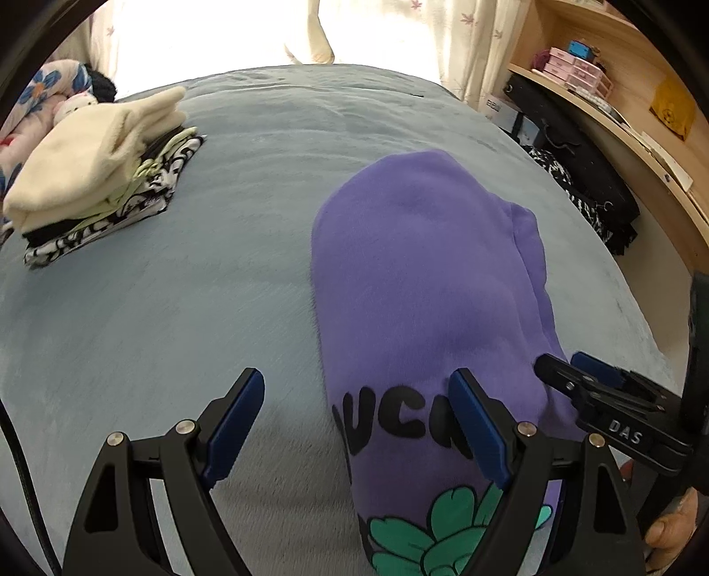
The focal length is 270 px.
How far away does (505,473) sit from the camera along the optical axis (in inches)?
2.36

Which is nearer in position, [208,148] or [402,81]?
[208,148]

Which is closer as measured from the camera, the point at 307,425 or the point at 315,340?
the point at 307,425

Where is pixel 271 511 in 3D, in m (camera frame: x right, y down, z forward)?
(-0.064, 0.166, 0.160)

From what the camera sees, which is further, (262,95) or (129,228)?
(262,95)

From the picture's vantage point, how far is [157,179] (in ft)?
0.94

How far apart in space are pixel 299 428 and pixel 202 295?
15.7cm

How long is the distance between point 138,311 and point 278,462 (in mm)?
204

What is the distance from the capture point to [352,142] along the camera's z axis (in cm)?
44.8

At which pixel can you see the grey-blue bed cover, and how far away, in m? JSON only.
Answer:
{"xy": [155, 310], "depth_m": 0.223}

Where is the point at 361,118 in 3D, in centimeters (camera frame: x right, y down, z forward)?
(1.9, -40.9, 51.9)

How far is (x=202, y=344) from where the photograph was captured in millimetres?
220

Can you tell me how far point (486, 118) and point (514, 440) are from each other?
0.99m

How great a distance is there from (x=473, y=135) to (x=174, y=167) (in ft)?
2.26

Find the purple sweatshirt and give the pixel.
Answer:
(421, 275)

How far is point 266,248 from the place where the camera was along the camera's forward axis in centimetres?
28.2

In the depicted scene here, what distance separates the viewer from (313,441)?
199 mm

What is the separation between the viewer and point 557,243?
0.41 metres

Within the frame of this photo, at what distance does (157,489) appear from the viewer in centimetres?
14.5
